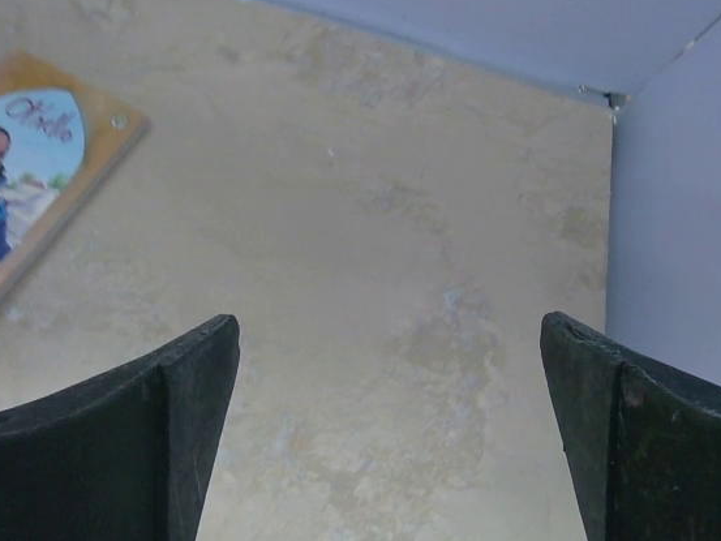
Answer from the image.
Is the fingertip distance to the book shorter than 10 in? Answer yes or no.
Answer: no
